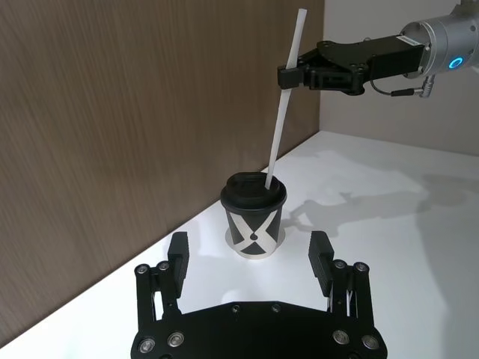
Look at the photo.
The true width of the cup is 7 centimetres.
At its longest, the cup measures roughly 12 centimetres.
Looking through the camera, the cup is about 37 centimetres away.
